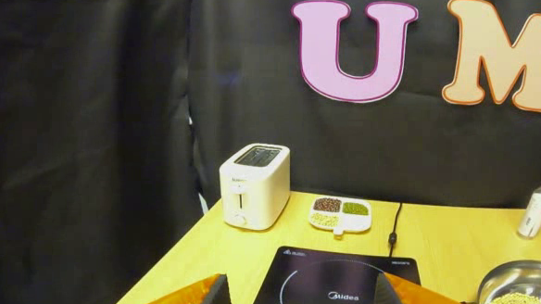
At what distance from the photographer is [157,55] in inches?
30.06

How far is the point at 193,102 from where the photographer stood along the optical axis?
92.2 cm

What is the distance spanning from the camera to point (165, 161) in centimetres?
89.2

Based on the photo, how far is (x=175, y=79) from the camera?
0.867 m

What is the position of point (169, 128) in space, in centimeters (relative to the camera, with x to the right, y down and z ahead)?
(-31.9, -8.2, 88.7)

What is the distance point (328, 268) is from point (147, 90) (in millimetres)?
677

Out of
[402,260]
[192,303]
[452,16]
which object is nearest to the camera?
[192,303]

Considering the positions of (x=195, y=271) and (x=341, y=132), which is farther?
(x=341, y=132)

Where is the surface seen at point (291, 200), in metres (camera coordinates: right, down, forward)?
(0.058, 0.159, 0.839)

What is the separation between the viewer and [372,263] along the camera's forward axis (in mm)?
479

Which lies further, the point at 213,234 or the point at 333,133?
the point at 333,133

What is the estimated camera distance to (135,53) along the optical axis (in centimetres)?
68.3

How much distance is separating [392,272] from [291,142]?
0.513m

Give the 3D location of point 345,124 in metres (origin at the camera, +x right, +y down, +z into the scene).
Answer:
(0.203, -0.085, 0.787)

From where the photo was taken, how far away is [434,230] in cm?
64.8

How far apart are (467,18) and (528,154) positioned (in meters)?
0.476

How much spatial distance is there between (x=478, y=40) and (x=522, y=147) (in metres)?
0.372

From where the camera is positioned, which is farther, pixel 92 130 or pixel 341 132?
pixel 341 132

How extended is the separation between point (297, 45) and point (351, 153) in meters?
0.372

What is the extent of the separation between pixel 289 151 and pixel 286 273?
406 mm

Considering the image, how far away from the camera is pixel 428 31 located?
2.045 ft

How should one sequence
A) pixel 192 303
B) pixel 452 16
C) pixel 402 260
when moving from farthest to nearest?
pixel 452 16, pixel 402 260, pixel 192 303

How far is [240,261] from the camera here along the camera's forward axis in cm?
57.2
